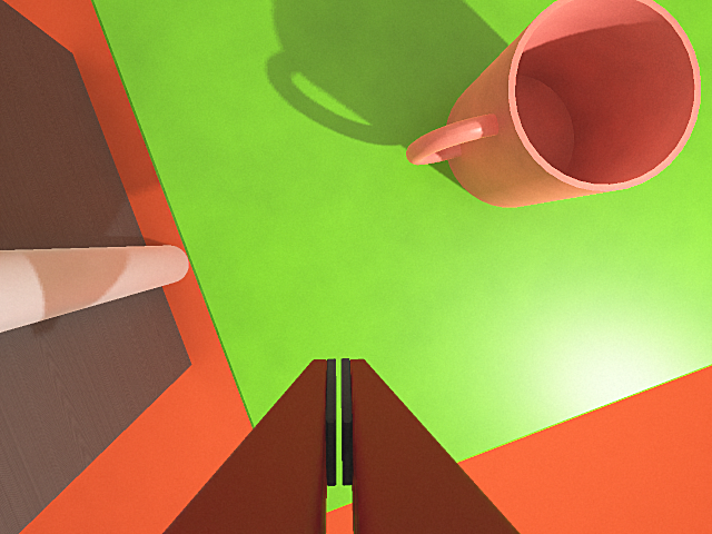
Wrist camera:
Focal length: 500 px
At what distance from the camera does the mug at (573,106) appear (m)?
0.312 m
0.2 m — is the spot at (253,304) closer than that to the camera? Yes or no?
no
